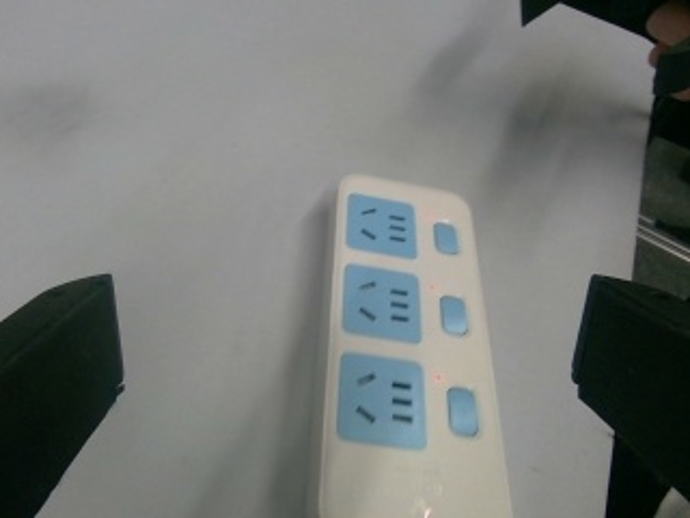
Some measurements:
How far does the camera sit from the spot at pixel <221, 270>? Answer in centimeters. 22.8 centimeters
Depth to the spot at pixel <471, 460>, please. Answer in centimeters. 17.6 centimeters
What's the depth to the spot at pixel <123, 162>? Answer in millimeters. 249 millimeters
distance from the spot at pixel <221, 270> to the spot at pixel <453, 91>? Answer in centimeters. 22.7 centimeters
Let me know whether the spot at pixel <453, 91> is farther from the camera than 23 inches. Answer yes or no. no
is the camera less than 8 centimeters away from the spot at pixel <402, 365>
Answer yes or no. no
